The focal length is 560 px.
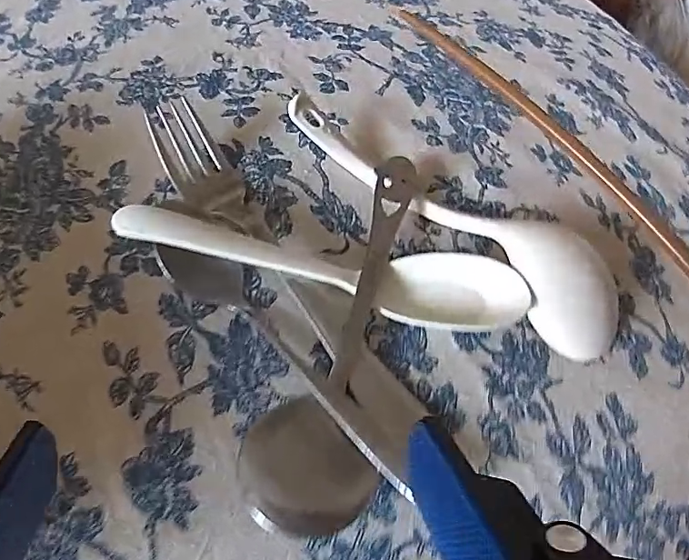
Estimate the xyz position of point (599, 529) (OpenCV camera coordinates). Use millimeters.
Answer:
(96, 87, 172)

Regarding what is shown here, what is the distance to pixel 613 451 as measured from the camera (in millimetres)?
190

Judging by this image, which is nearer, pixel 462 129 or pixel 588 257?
pixel 588 257

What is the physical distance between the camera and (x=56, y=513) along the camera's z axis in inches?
5.78

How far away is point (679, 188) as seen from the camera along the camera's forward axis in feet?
0.942

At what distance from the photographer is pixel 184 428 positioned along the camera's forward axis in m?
0.171

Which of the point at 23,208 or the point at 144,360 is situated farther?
the point at 23,208

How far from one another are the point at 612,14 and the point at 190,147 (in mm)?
1198

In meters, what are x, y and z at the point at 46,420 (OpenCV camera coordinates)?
(-0.098, 0.048, 0.163)

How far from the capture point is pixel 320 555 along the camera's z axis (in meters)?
0.156

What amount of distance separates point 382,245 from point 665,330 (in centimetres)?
13.9

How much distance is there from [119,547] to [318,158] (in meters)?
0.180

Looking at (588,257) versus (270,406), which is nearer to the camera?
(270,406)

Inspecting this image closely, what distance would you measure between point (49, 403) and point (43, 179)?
109 millimetres

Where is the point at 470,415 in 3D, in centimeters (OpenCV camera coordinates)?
(4.5, 4.7, 19.0)

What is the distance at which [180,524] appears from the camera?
0.504 feet

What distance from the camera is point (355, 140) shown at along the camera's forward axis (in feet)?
0.852

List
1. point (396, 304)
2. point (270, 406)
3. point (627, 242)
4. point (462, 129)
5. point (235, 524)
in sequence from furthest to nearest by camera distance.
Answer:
point (462, 129), point (627, 242), point (396, 304), point (270, 406), point (235, 524)

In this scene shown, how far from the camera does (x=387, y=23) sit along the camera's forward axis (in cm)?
32.9

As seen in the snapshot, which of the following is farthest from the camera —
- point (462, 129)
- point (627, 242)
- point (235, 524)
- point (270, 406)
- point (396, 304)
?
point (462, 129)

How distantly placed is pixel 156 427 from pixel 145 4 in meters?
0.276

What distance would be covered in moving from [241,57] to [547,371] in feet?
0.726

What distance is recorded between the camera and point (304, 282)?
20.9 cm
